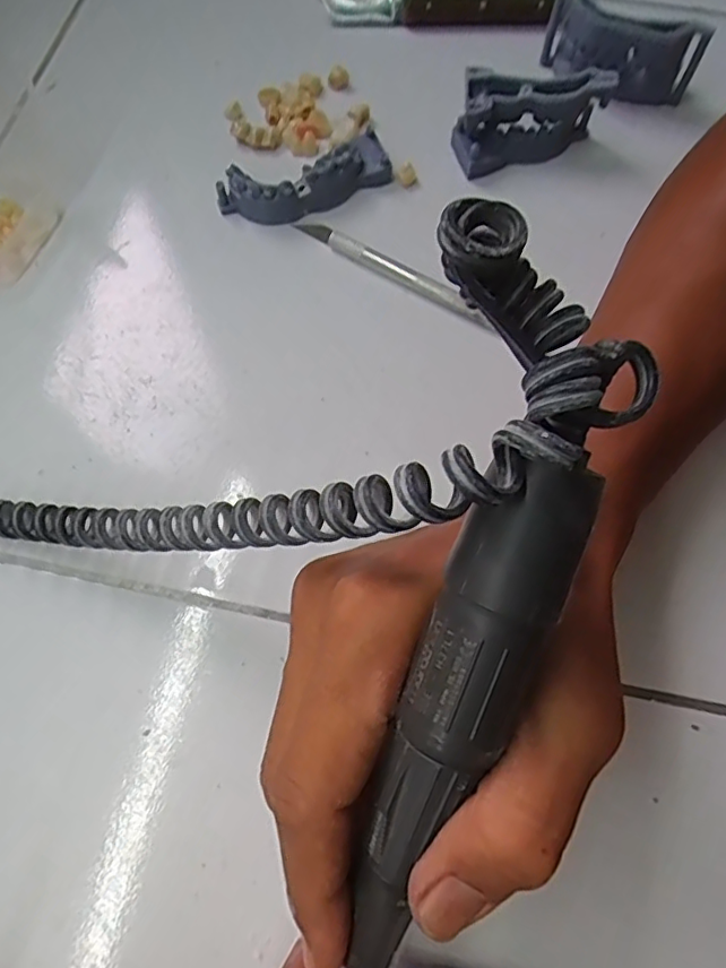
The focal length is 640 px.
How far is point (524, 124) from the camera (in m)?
0.297
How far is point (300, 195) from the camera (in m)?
0.304
